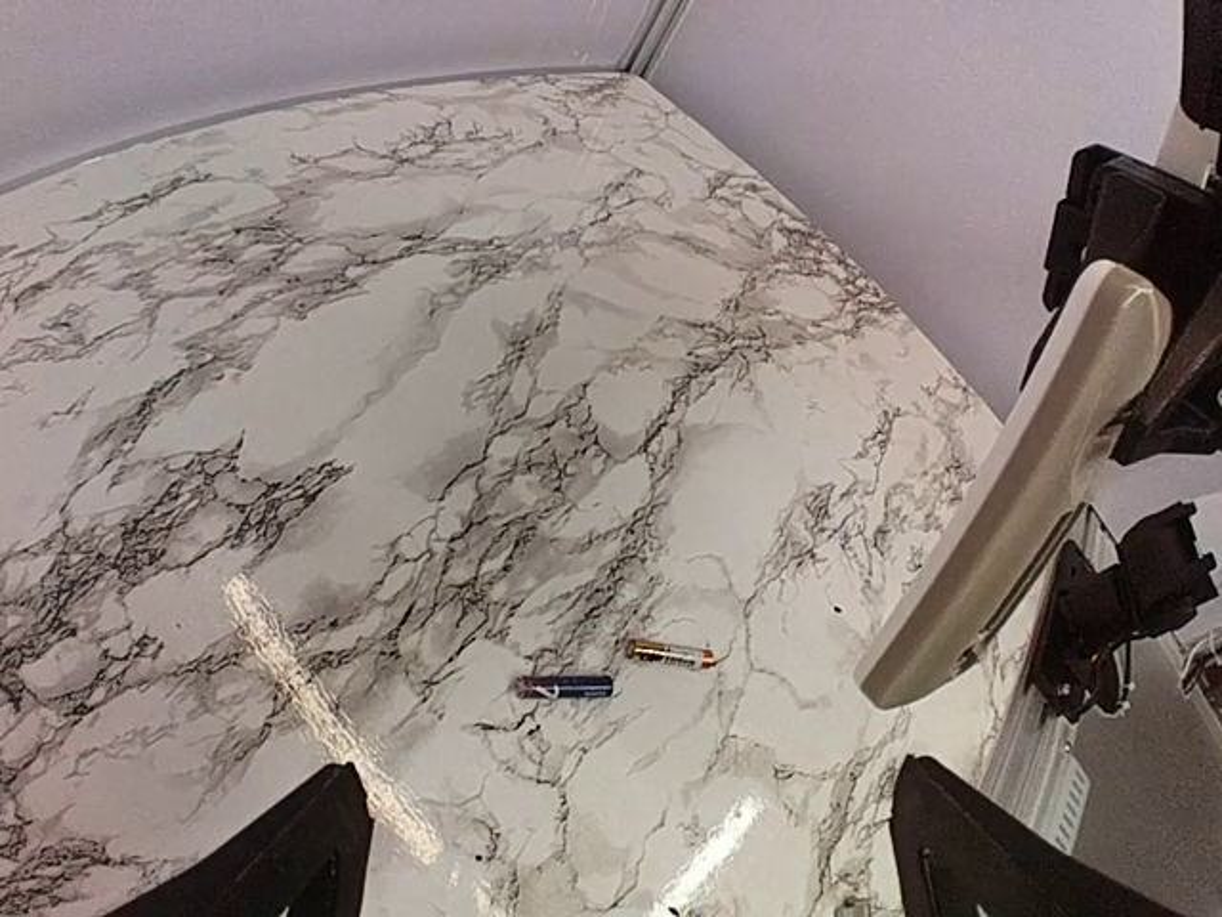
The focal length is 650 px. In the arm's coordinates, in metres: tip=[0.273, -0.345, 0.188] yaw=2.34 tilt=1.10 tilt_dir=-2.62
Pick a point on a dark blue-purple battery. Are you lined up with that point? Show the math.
Dark blue-purple battery: at (531, 686)
Going straight down, the gripper lands at: (448, 840)
Error right in the image: about 0.029 m
Error up in the image: about 0.069 m
Image right, in the arm's axes = (cos(yaw), sin(yaw)) = (cos(2.34), sin(2.34)) = (-0.696, 0.718)
Image up, in the arm's axes = (-sin(yaw), cos(yaw)) = (-0.718, -0.696)
Move = error right * image right + error up * image up = 0.029 * (-0.696, 0.718) + 0.069 * (-0.718, -0.696) = (-0.070, -0.027) m
New position = tip + move = (0.273, -0.345) + (-0.070, -0.027) = (0.203, -0.372) m
Distance to move = sqrt((-0.070)^2 + (-0.027)^2) = 0.075 m
Lined up (within 0.02 m)? 0.075 >= 0.02, so no
